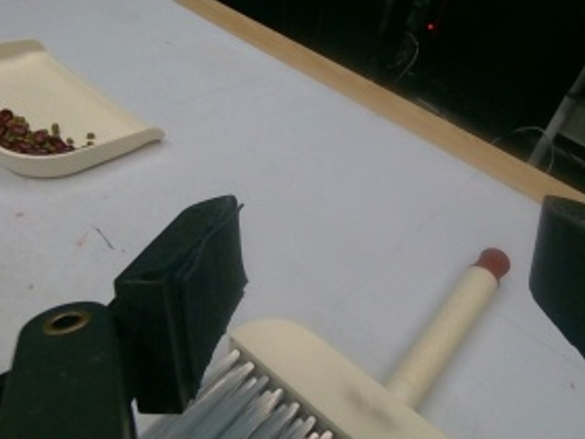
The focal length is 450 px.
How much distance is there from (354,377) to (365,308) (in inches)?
2.59

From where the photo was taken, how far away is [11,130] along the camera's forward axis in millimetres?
345

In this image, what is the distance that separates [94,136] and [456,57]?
1.769 meters

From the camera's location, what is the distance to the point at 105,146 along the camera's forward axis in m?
0.334

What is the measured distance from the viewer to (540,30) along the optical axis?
1.441 m

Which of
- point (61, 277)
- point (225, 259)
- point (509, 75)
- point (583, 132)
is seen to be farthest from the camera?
point (509, 75)

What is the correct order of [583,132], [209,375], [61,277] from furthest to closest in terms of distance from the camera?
[583,132] > [61,277] > [209,375]

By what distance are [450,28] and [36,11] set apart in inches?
65.54

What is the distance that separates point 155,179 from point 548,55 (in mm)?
1565

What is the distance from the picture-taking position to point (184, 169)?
34.8cm

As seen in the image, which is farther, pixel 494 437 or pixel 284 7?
pixel 284 7

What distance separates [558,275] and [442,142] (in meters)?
0.411

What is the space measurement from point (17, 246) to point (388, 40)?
5.713 feet

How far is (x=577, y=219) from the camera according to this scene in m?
0.080

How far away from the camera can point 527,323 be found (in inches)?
10.96

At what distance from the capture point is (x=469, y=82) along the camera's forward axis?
5.813 feet

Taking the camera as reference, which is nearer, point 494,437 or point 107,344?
point 107,344

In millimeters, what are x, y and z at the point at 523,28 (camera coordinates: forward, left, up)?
(1496, -818, 681)

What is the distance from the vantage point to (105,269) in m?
0.273

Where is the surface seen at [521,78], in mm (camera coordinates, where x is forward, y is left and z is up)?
(1557, -840, 521)

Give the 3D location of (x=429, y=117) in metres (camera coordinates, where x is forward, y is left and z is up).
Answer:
(0.509, -0.160, 0.119)

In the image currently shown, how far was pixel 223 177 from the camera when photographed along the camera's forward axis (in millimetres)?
348

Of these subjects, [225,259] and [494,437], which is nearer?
[225,259]
